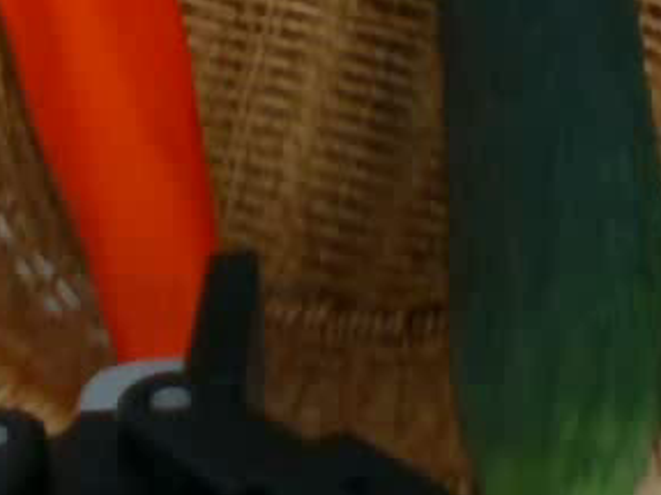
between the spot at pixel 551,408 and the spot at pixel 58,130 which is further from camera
spot at pixel 58,130
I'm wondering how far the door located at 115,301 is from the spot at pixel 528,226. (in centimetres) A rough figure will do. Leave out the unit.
Not visible.
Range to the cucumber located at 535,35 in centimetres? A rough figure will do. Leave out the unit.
26
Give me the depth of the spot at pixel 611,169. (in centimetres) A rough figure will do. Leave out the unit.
25
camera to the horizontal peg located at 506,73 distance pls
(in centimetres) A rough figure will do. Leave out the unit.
Not visible.
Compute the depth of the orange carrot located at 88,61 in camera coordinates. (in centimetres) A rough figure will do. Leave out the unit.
28
